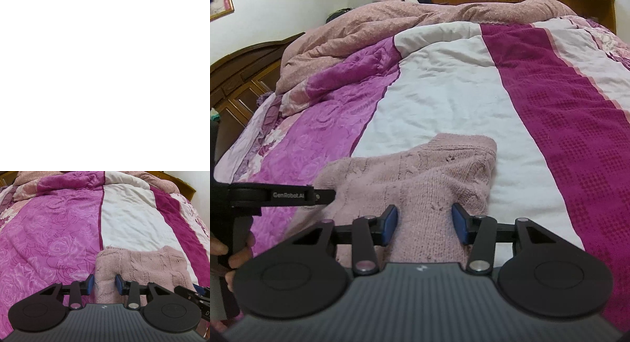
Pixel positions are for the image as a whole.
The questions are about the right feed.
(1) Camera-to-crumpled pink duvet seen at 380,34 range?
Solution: 64.0 cm
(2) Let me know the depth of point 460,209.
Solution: 11.7 cm
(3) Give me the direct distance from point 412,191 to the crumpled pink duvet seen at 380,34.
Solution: 73.8 cm
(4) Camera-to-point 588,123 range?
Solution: 19.5 cm
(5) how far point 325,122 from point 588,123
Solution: 60.0 cm
